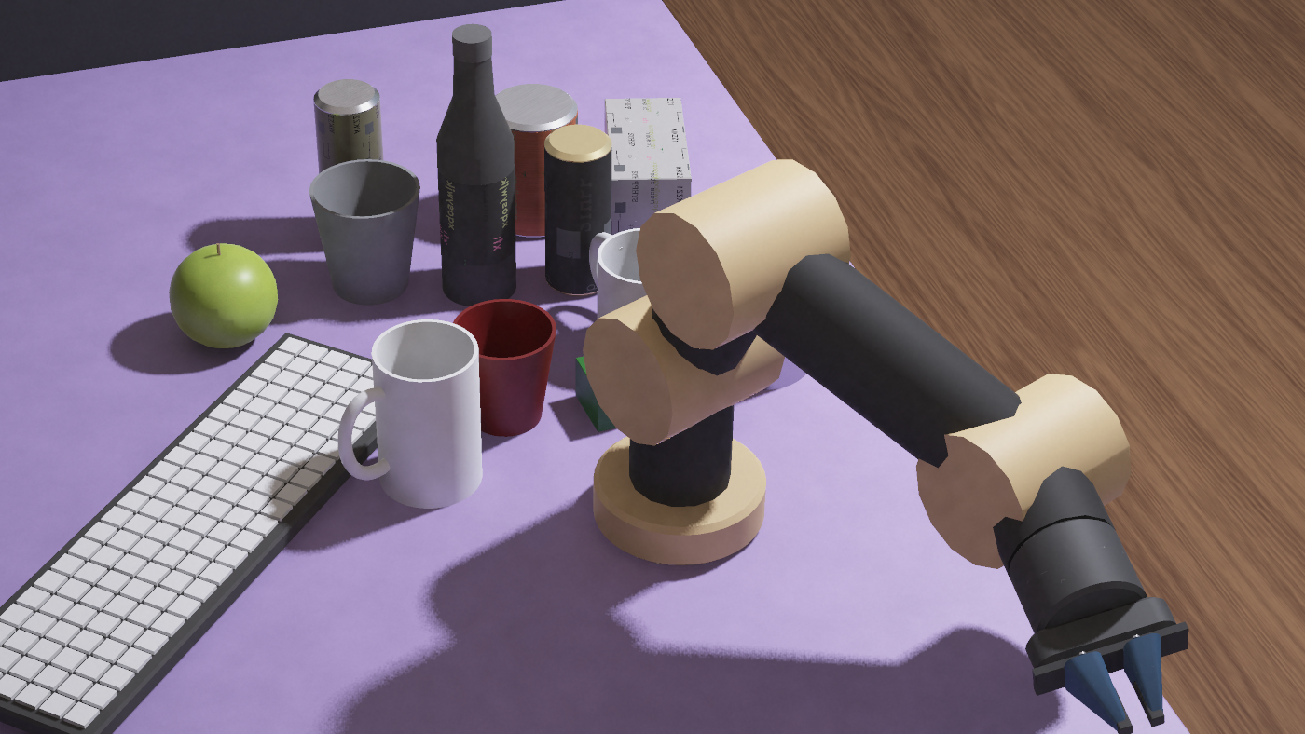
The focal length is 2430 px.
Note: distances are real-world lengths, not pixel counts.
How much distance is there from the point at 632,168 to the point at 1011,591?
0.507 meters

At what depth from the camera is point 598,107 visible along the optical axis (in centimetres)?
219.9

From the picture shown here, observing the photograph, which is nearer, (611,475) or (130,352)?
(611,475)

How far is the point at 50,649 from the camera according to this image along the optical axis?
5.226 ft

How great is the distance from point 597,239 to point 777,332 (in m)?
0.389

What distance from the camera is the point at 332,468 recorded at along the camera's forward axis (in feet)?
5.756

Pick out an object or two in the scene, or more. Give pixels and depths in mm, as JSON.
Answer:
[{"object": "box", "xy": [646, 158], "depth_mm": 1986}, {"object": "can", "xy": [575, 204], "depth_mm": 1901}]

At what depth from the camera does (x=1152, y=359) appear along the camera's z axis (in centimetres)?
302.0

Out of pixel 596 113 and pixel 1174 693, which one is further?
pixel 1174 693

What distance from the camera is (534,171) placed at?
6.501 ft

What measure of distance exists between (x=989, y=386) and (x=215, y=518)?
0.553 metres

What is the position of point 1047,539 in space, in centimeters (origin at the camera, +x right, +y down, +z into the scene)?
(24.1, 10.6, 148.7)

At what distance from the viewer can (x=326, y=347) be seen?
1872mm

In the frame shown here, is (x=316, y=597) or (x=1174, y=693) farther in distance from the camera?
(x=1174, y=693)

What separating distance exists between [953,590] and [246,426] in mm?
529

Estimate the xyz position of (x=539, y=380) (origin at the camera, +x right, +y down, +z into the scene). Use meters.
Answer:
(-0.083, 0.010, 1.786)

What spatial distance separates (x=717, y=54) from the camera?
3621mm

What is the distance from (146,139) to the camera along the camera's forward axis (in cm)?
214.2
